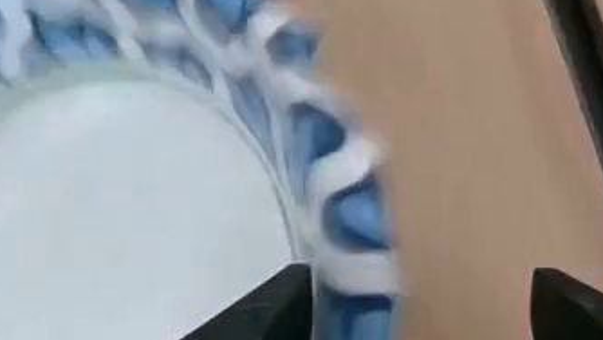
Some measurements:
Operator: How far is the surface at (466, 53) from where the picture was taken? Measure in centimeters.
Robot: 19.8 centimeters
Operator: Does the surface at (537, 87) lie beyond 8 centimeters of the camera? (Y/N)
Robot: Y
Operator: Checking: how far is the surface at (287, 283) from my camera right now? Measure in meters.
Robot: 0.098 meters
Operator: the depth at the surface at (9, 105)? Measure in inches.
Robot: 7.0 inches
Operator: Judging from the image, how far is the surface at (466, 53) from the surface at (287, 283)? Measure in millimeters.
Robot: 131 millimeters
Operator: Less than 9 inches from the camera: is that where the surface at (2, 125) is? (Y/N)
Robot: Y
